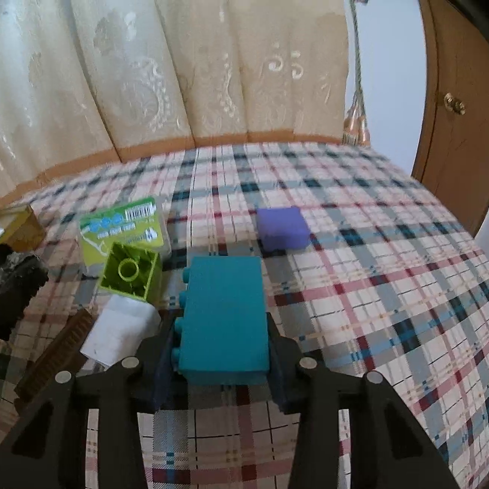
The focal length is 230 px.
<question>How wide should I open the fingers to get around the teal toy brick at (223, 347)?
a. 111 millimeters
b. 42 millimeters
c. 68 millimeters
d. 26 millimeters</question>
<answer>b</answer>
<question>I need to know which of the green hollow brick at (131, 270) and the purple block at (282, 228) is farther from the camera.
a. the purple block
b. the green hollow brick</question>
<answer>a</answer>
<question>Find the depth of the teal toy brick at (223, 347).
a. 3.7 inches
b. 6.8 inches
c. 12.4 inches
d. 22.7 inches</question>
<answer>a</answer>
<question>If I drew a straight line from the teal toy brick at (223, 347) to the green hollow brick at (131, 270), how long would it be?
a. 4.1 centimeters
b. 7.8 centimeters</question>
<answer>b</answer>
